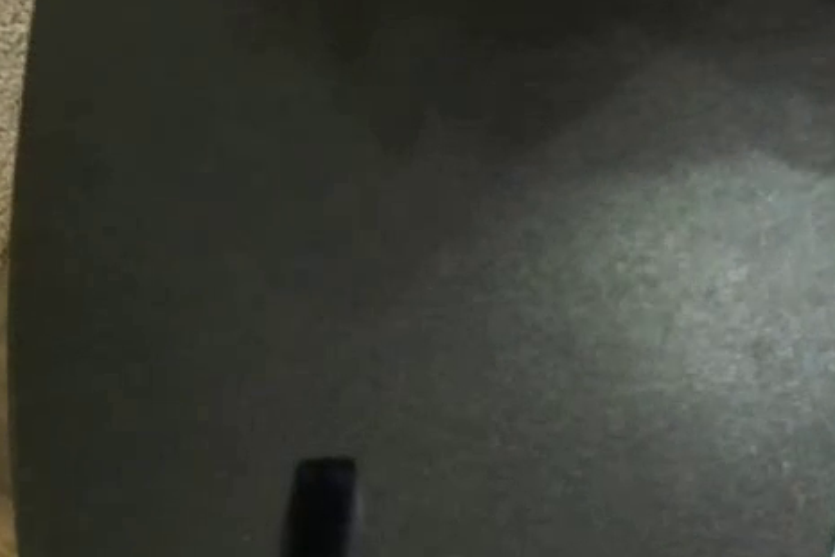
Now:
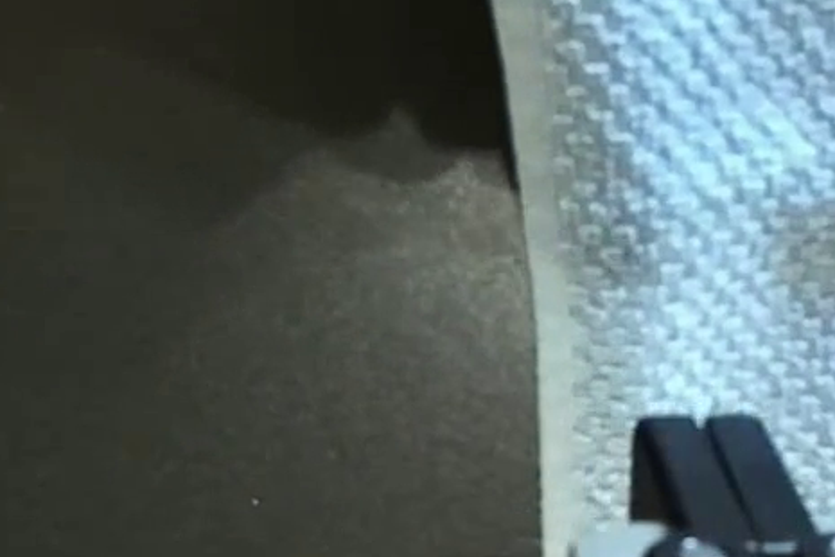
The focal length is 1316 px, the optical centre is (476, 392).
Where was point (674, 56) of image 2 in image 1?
out of view
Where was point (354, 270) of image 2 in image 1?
[698, 441]
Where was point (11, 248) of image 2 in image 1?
[418, 368]
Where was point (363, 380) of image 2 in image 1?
[680, 532]
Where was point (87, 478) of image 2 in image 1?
out of view
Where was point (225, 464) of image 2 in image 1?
out of view
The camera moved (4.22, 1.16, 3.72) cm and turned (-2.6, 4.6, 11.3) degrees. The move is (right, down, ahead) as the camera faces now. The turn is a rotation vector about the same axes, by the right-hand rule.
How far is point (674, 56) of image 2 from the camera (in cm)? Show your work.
In image 1: out of view, so can't triangulate
Depth ≈ 19.5 cm
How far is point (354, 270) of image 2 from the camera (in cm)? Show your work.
In image 1: (698, 441)
Lens distortion: small
Without the rotation = (698, 441) rotated by (2.6, -4.6, -11.3) degrees = (591, 348)
Parallax in x = 591 - 354 = 237 px
Pixels from centre = 591 - 476 = 115 px
Depth = (focal length · move right - pixels from centre · move ahead) / parallax = (1316 · 4.22 - 115 · 3.72) / 237 = (5553.52 - 427.8) / 237 = 5125.72 / 237 = 21.6 cm
